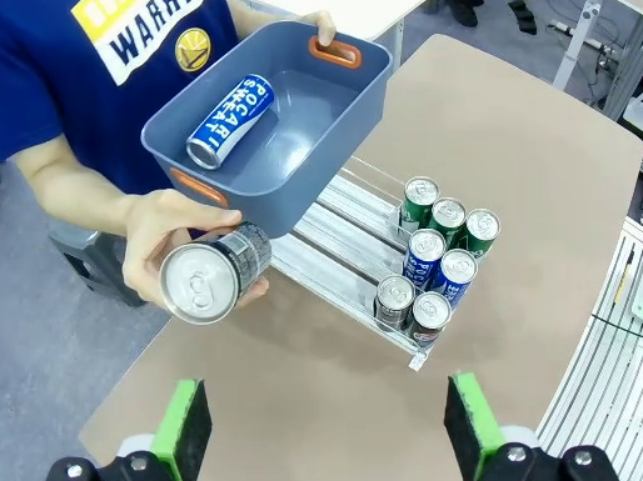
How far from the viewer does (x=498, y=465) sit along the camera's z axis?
92 mm

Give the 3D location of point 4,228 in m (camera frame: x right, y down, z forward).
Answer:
(-1.602, -0.066, 1.885)

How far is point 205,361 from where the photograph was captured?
0.694 m

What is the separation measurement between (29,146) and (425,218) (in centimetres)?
57.8

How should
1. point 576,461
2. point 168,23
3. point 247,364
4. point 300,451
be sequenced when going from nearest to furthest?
point 576,461 < point 168,23 < point 300,451 < point 247,364

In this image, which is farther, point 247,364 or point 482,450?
point 247,364

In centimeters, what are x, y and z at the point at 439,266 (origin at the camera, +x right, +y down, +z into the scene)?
(16.0, 3.5, 59.8)

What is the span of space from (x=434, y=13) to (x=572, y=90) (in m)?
0.958

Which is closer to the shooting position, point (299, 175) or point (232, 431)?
point (299, 175)

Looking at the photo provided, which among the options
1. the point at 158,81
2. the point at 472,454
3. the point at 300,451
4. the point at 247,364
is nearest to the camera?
the point at 472,454

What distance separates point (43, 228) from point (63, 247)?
636 mm

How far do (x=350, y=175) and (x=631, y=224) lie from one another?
2.321ft

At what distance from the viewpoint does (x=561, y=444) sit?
2.326ft

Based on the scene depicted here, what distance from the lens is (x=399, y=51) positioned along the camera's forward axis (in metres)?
1.389

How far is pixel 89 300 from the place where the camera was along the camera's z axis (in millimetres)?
1698

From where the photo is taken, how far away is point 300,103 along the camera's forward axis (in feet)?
2.109

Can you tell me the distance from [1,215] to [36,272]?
48.4 centimetres

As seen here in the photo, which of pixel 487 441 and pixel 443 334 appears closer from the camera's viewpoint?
pixel 487 441

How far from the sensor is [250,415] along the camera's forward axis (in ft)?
2.140

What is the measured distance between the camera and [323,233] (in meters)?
0.783

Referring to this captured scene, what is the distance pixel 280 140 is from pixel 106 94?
0.817 ft

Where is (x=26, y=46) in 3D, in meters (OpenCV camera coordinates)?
(-0.350, -0.230, 0.420)

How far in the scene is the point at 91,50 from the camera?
476 millimetres
